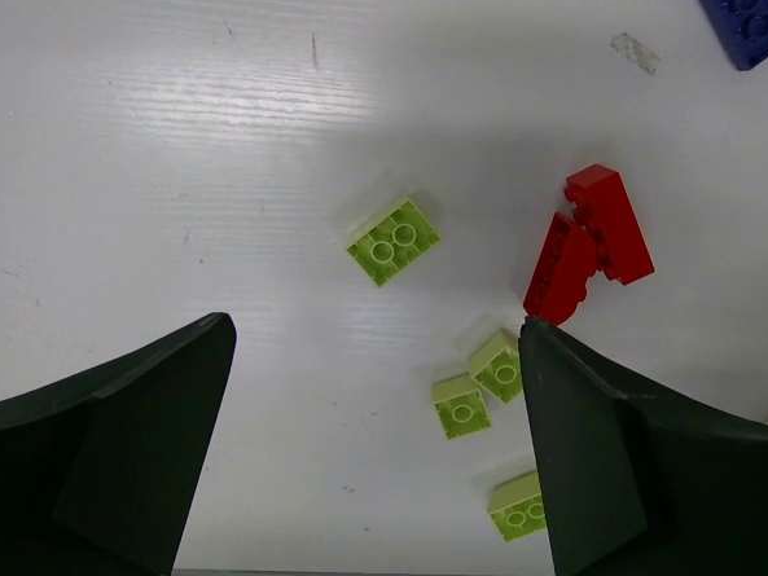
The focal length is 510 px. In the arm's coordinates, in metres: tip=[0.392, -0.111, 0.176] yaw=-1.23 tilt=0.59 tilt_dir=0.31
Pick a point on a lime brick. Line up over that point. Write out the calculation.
Lime brick: pixel (394, 241)
Where the gripper would land: (372, 227)
Gap right in the image ~ 0.012 m
Gap up in the image ~ -0.008 m
Image right, in the arm's axes = (cos(yaw), sin(yaw)) = (cos(-1.23), sin(-1.23)) = (0.334, -0.942)
Image up, in the arm's axes = (-sin(yaw), cos(yaw)) = (0.942, 0.334)
Move = gap right * image right + gap up * image up = 0.012 * (0.334, -0.942) + (-0.008) * (0.942, 0.334) = (-0.004, -0.014) m
New position = tip + move = (0.392, -0.111) + (-0.004, -0.014) = (0.388, -0.125) m
Length of the move = sqrt((-0.004)**2 + (-0.014)**2) = 0.015 m
Lined up already (within 0.02 m)? 0.015 < 0.02, so yes
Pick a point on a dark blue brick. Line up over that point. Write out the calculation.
Dark blue brick: pixel (747, 7)
Where the gripper would land: (372, 227)
Gap right in the image ~ 0.193 m
Gap up in the image ~ 0.116 m
Image right, in the arm's axes = (cos(yaw), sin(yaw)) = (cos(-1.23), sin(-1.23)) = (0.334, -0.942)
Image up, in the arm's axes = (-sin(yaw), cos(yaw)) = (0.942, 0.334)
Move = gap right * image right + gap up * image up = 0.193 * (0.334, -0.942) + 0.116 * (0.942, 0.334) = (0.174, -0.143) m
New position = tip + move = (0.392, -0.111) + (0.174, -0.143) = (0.566, -0.254) m
Length of the move = sqrt(0.174**2 + (-0.143)**2) = 0.225 m
Lined up already (within 0.02 m)? 0.225 >= 0.02, so no
